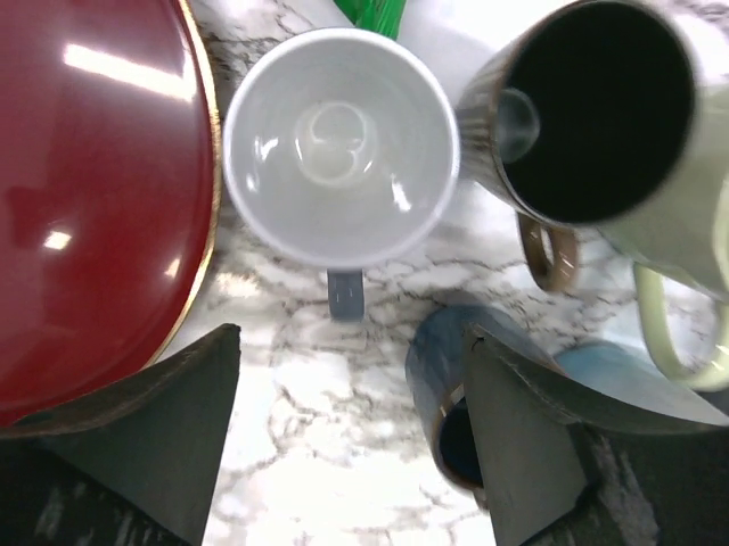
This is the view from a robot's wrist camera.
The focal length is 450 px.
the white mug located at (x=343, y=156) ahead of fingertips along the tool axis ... 9.8 centimetres
